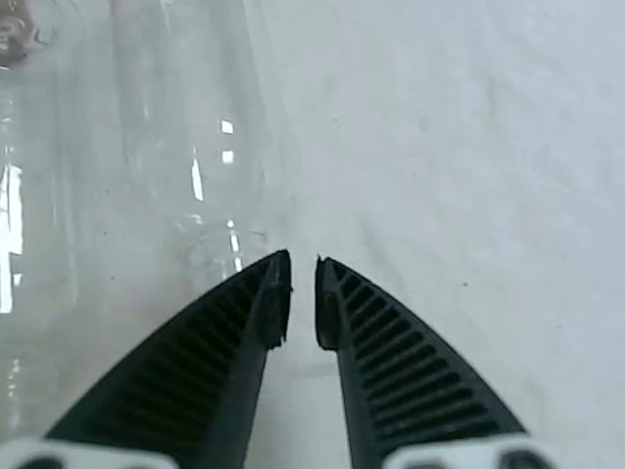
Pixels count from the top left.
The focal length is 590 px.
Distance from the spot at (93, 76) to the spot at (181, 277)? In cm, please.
About 8.3 cm, straight-line.
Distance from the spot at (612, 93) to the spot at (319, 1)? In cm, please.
About 11.1 cm, straight-line.
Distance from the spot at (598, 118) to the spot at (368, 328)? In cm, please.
About 13.7 cm, straight-line.
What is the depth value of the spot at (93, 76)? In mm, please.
That's 206 mm.
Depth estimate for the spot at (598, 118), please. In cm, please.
I'd say 19.9 cm.
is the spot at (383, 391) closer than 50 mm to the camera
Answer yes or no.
No
